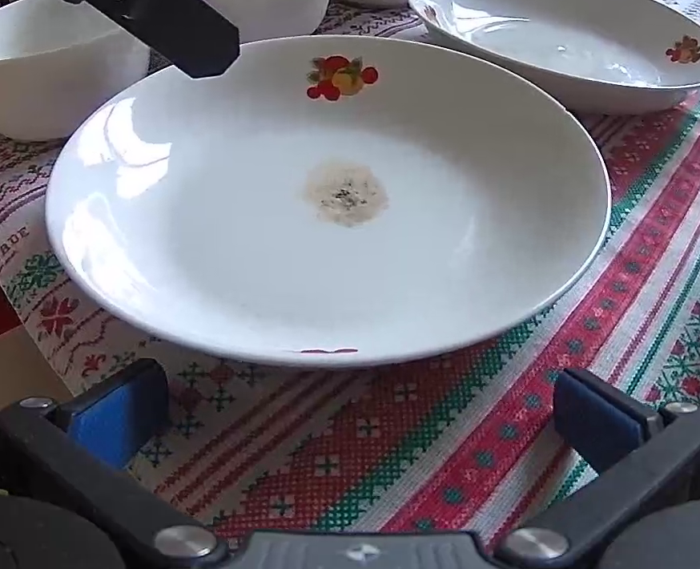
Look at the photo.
shallower of the surface at <87, 461> and the surface at <554, 371>:
the surface at <87, 461>
the surface at <262, 199> camera range:
0.21 metres
the surface at <677, 260> depth (from camera):
0.19 metres
the surface at <36, 25> compared to the surface at <58, 169>, nearer:
the surface at <58, 169>
camera range to the surface at <529, 240>:
0.18 metres
Distance (the surface at <529, 240>, the surface at <58, 169>):
0.15 metres
Euclidean the surface at <36, 25>–the surface at <87, 461>:
0.29 metres
